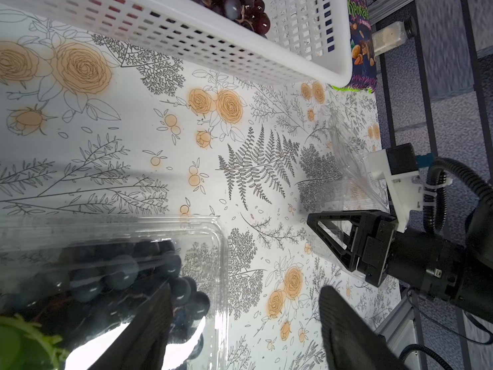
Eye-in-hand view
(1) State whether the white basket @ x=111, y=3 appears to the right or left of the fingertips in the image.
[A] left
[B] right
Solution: A
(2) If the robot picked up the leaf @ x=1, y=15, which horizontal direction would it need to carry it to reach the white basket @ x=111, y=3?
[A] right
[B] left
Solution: A
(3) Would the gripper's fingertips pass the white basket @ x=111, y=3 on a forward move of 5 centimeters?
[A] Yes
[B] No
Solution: B
